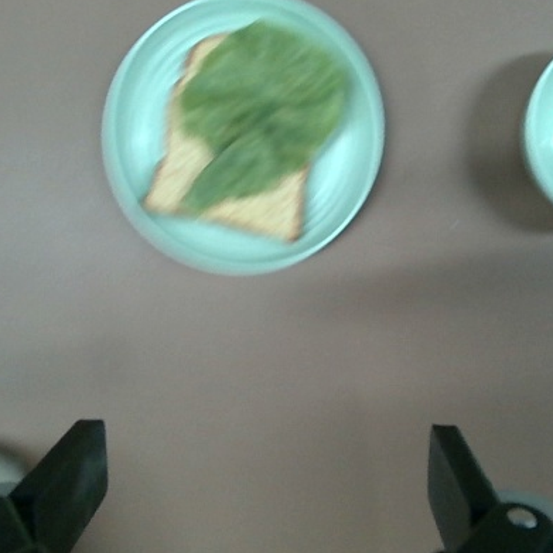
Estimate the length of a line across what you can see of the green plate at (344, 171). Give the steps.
Actual size ~ 20.8 cm
Opposite edges: (102, 132), (382, 132)
Apparent size = 382 - 102 = 280 px
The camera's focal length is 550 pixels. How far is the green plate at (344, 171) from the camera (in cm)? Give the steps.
Distance from the camera = focal length * actual size / apparent size = 550 * 20.8 / 280 = 40.9 cm
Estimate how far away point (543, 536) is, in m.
0.099
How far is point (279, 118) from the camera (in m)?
0.391
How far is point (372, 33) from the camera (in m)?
0.410
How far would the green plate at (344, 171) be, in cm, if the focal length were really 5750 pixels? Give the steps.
Distance from the camera = focal length * actual size / apparent size = 5750 * 20.8 / 280 = 427.1 cm
